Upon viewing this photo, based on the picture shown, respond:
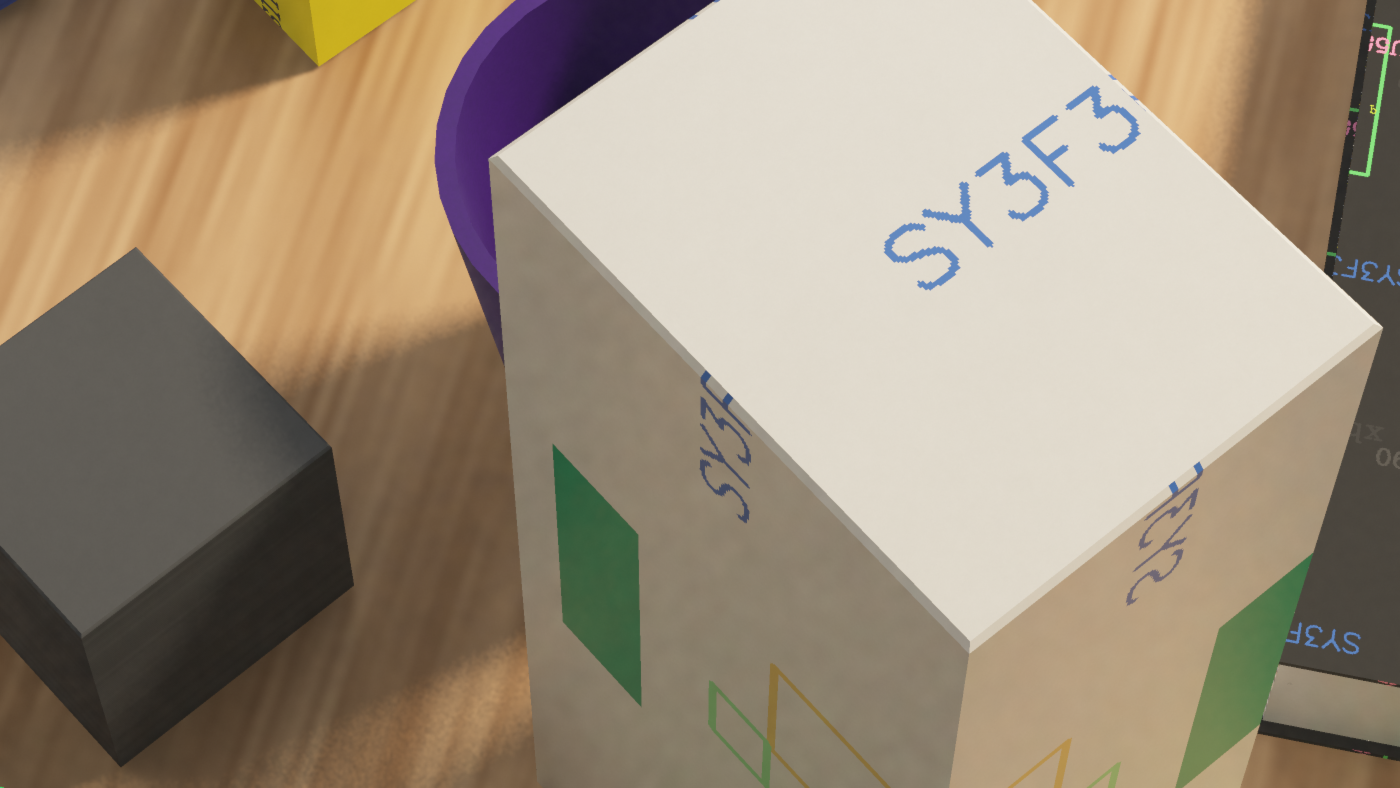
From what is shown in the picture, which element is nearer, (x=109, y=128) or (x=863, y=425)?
(x=863, y=425)

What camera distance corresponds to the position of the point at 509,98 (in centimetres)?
59.9

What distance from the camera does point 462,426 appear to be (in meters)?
0.642

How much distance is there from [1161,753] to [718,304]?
106 millimetres

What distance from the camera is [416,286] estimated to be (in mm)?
655

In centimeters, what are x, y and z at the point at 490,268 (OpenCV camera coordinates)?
(-3.0, -1.8, 56.9)

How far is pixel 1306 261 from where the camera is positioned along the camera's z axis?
44.8 centimetres

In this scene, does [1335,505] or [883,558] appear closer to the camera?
[883,558]

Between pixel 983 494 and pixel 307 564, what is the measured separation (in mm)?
200

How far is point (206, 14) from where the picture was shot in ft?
2.237

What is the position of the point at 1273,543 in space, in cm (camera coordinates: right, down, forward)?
(6.9, 1.8, 47.7)

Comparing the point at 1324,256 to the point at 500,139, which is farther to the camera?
the point at 1324,256

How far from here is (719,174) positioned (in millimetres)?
453

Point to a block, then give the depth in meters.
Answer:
[153, 507], 0.582 meters

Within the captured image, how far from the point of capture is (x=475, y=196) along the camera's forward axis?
59.3 centimetres

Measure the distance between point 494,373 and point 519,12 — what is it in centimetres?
7.8

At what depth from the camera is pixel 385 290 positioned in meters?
0.655

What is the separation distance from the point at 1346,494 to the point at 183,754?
0.185 m
